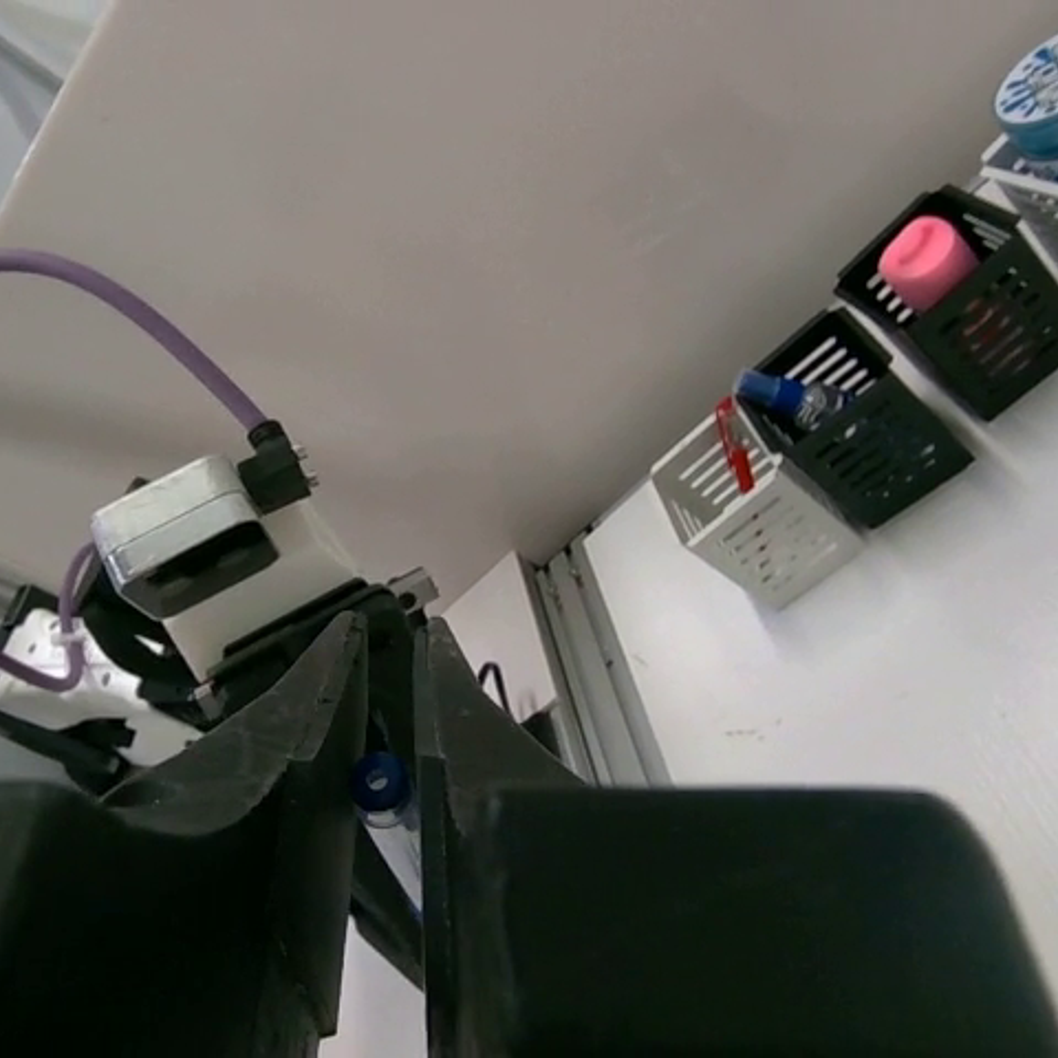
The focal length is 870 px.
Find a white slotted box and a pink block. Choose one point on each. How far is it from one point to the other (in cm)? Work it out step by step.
White slotted box: pixel (770, 538), depth ≈ 55.3 cm
Pink block: pixel (926, 258), depth ≈ 47.6 cm
Gap in the image plane ≈ 16.7 cm
Depth gap = 55.3 - 47.6 = 7.7 cm
Total distance = sqrt(gap in the image plane^2 + depth gap^2) = sqrt(16.7^2 + 7.7^2) = 18.4 cm
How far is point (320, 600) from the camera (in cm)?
26.4
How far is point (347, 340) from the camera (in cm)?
70.9
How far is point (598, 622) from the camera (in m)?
0.742
